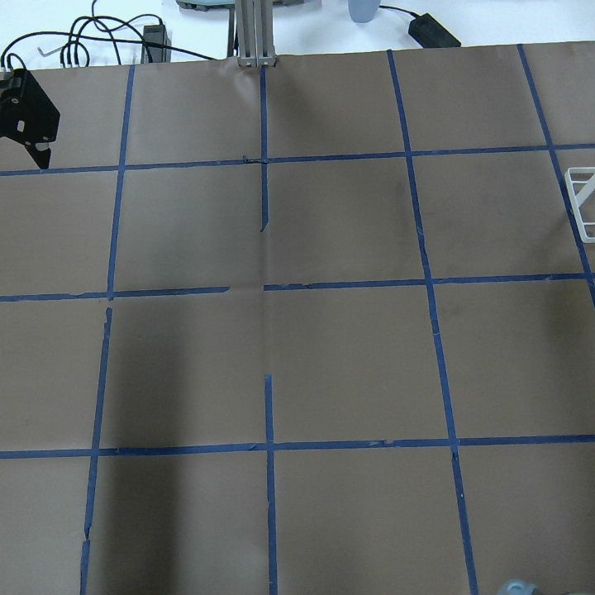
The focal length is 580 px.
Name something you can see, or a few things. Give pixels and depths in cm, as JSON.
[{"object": "blue cup on desk", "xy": [360, 11], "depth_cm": 118.4}, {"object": "black power adapter", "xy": [423, 28], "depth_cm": 117.2}]
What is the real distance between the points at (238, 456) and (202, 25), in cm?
91.9
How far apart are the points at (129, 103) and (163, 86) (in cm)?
7.2
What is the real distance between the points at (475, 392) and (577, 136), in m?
0.488
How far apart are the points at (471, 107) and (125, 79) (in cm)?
62.9
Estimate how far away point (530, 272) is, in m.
0.870
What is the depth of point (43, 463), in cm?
79.6
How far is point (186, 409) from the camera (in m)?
0.813
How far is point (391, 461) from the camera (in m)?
0.769
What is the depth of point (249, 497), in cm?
76.1
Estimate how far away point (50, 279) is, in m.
0.909
